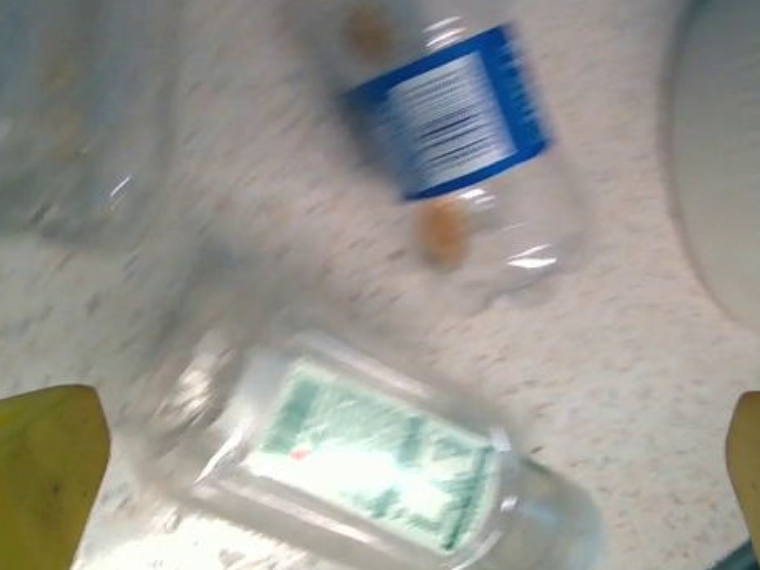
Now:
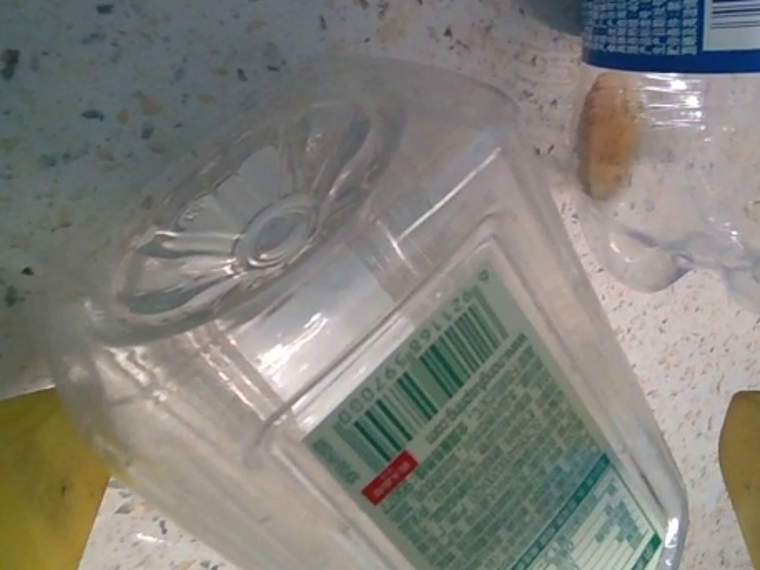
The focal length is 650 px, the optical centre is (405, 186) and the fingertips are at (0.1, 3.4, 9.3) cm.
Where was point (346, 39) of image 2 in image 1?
[259, 231]
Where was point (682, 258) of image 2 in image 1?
[485, 290]
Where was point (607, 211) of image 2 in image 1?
[454, 273]
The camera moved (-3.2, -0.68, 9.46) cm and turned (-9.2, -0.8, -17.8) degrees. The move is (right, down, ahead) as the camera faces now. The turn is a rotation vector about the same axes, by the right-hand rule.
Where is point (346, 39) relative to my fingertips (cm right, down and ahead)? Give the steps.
In image 1: (259, 231)
Lens distortion: small
Without the rotation = (259, 231) rotated by (9.2, 0.8, 17.8) degrees = (277, 82)
Parallax in x = 277 − 346 = -69 px
Pixels from centre = 277 − 405 = -128 px
Depth = (focal length × move right − pixels from centre × move ahead) / parallax = (650 × (-3.2) − (-128) × 9.46) / (-69) = (-2080 − (-1210.88)) / (-69) = -869.12 / (-69) = 12.6 cm
Right of the camera = (x − centre x) × depth / focal length = (346 − 405) × 12.6 / 650 = -1.1 cm
Down from the camera = (y − centre y) × depth / focal length = (39 − 186) × 12.6 / 650 = -2.8 cm
From the fingertips = (right, down, depth) − fingertips = (-1.1, -2.8, 12.6) − (0.1, 3.4, 9.3) = (-1.2, -6.2, 3.3) cm
Is that point where the fingertips would close? no
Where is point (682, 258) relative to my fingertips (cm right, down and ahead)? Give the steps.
In image 1: (485, 290)
Lens distortion: small
Without the rotation = (485, 290) rotated by (9.2, 0.8, 17.8) degrees = (474, 207)
Parallax in x = 474 − 682 = -208 px
Pixels from centre = 474 − 405 = 69 px
Depth = (focal length × move right − pixels from centre × move ahead) / parallax = (650 × (-3.2) − 69 × 9.46) / (-208) = (-2080 − 652.74) / (-208) = -2732.74 / (-208) = 13.1 cm
Right of the camera = (x − centre x) × depth / focal length = (682 − 405) × 13.1 / 650 = 5.6 cm
Down from the camera = (y − centre y) × depth / focal length = (258 − 186) × 13.1 / 650 = 1.5 cm
From the fingertips = (right, down, depth) − fingertips = (5.6, 1.5, 13.1) − (0.1, 3.4, 9.3) = (5.5, -1.9, 3.8) cm
Is that point where the fingertips would close? no
